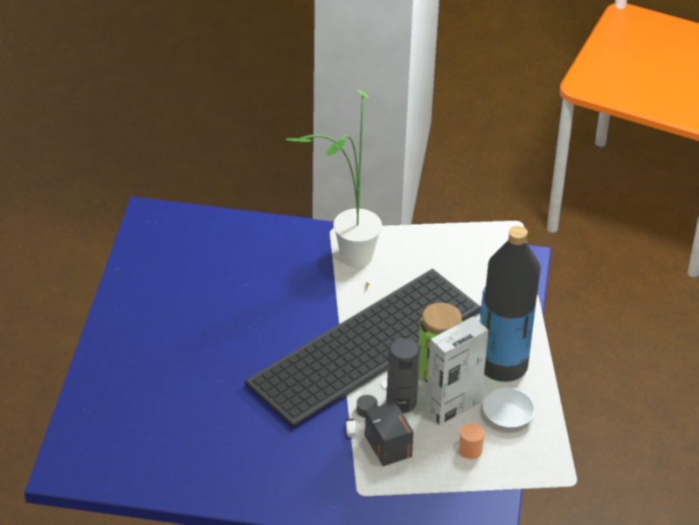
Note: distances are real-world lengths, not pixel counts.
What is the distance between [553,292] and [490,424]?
1.620 m

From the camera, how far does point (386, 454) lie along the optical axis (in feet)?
10.275

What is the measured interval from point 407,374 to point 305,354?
223mm

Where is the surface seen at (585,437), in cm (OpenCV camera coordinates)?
(54.9, 40.5, 446.3)

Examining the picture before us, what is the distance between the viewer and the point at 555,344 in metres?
4.677

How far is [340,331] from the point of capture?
335.1 centimetres

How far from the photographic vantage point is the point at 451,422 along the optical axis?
10.578 feet

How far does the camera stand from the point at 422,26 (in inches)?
178.51

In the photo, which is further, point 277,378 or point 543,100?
point 543,100

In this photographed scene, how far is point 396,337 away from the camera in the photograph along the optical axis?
131.52 inches

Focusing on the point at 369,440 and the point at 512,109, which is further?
the point at 512,109

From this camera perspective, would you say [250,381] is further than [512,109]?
No

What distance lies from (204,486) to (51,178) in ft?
6.953

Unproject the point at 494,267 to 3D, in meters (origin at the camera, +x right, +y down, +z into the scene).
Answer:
(0.237, 0.008, 3.144)

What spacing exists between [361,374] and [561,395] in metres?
1.376

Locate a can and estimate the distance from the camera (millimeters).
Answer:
(403, 374), 3164 millimeters

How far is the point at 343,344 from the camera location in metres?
3.329

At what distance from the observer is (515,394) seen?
3256mm
